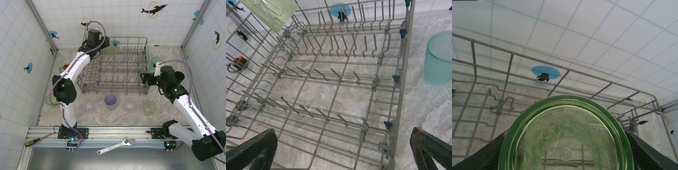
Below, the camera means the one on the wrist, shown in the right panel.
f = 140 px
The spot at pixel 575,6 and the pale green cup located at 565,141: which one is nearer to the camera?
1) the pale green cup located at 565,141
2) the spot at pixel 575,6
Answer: 1
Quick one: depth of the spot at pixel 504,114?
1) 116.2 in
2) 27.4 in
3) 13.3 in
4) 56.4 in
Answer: 3
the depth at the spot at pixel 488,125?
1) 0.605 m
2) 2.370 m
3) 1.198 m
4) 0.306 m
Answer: 4
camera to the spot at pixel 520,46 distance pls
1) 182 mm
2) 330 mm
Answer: 2
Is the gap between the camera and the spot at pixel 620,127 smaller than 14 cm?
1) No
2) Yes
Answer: 2
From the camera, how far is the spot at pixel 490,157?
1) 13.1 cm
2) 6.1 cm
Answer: 2
